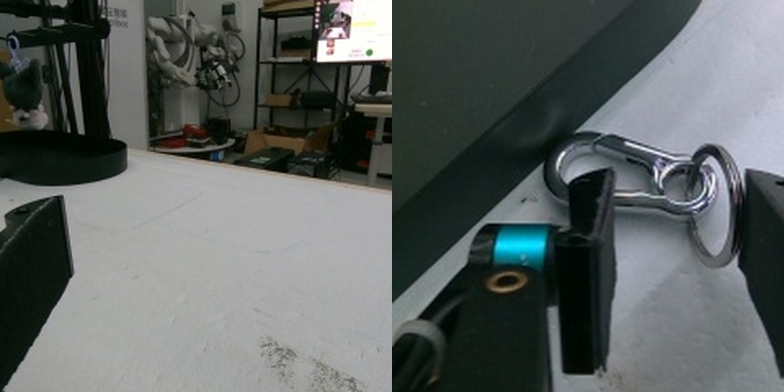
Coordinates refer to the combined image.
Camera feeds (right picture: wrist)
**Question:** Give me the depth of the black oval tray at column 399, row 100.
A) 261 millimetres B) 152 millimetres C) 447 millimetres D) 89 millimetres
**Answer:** B

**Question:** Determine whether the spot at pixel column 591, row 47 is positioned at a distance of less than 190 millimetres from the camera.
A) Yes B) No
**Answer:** A

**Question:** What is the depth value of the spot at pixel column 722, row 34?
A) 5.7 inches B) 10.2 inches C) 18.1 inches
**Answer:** A

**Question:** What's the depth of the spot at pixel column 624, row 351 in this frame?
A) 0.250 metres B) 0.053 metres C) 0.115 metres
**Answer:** C

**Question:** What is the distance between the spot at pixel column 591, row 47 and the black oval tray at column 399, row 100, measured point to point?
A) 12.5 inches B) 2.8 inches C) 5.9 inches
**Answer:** B

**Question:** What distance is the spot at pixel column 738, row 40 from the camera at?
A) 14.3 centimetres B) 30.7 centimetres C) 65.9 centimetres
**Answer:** A

